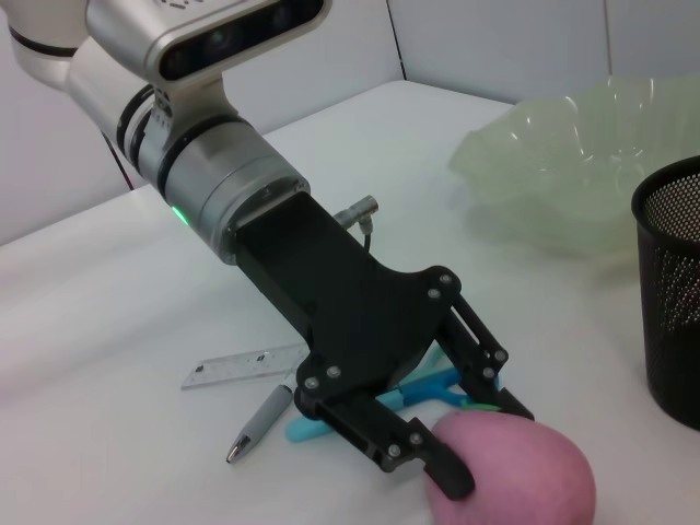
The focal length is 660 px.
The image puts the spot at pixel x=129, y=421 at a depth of 42.7 centimeters.
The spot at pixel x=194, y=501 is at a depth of 35.3 centimeters.
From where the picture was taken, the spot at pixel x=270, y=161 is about 30.6 centimeters away.
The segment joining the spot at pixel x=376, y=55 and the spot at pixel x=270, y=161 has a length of 64.9 centimeters.
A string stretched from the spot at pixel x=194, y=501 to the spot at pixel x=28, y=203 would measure 55.9 centimeters.
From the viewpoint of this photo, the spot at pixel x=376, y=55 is 90.6 centimeters away.
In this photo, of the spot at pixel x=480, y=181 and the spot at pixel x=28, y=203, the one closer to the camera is the spot at pixel x=480, y=181.
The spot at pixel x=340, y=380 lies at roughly 25.6 centimeters from the camera.
